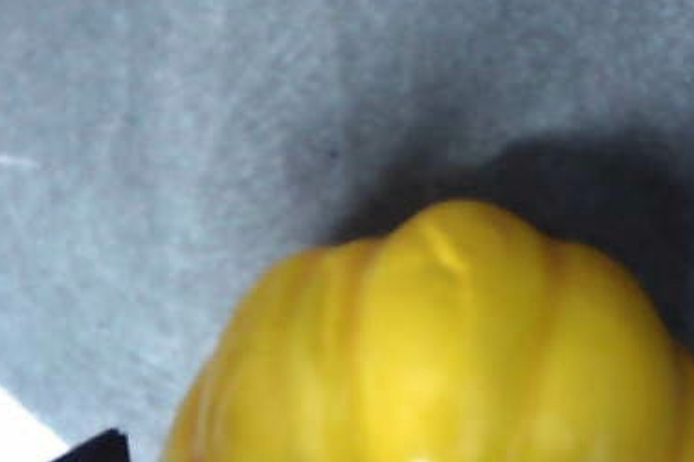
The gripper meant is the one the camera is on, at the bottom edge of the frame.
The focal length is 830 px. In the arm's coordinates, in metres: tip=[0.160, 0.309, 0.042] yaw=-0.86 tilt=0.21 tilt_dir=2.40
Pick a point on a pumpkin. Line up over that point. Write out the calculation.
Pumpkin: pixel (456, 440)
Spot straight below the gripper: (440, 454)
Gap right in the picture ~ 0.007 m
Gap up in the picture ~ 0.023 m
Picture right, in the arm's axes = (cos(yaw), sin(yaw)) = (cos(-0.86), sin(-0.86)) = (0.652, -0.758)
Picture up, in the arm's axes = (-sin(yaw), cos(yaw)) = (0.758, 0.652)
Move = gap right * picture right + gap up * picture up = 0.007 * (0.652, -0.758) + 0.023 * (0.758, 0.652) = (0.022, 0.010) m
Target = tip + move = (0.160, 0.309) + (0.022, 0.010) = (0.182, 0.319) m
Length of the move = sqrt(0.022**2 + 0.010**2) = 0.024 m
Lined up before the move (within 0.02 m)? 0.024 >= 0.02, so no
